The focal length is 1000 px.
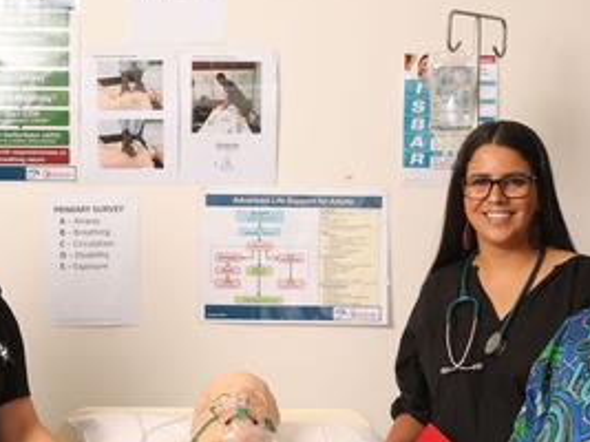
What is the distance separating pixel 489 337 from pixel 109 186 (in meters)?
1.10

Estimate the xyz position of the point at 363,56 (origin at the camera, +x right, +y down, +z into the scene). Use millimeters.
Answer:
(169, -406, 2513)

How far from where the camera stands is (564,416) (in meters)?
1.46

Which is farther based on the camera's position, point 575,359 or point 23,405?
point 23,405

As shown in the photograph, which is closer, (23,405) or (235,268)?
(23,405)

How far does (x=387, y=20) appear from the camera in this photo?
2513mm

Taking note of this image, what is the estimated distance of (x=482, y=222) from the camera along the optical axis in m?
1.88

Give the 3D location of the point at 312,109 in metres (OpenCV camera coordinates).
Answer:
(0.04, -0.28, 2.51)

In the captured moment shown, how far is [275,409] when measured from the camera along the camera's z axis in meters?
2.00

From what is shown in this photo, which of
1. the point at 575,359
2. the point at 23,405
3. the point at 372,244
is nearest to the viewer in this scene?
the point at 575,359

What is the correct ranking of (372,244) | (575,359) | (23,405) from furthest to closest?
(372,244), (23,405), (575,359)

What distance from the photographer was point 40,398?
2528 millimetres

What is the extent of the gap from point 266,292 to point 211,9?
713 mm

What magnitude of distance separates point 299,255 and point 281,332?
0.20 m

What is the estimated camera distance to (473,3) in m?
2.51

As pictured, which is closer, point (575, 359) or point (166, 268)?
point (575, 359)

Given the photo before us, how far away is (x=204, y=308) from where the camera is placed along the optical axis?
251 centimetres

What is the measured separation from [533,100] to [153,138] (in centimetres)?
95

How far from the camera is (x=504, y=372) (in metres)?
1.80

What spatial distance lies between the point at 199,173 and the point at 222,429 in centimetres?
79

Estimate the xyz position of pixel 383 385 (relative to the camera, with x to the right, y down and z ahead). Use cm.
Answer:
(22, 42, 252)

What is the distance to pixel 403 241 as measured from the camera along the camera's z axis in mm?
2512

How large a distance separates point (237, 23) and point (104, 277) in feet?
2.34
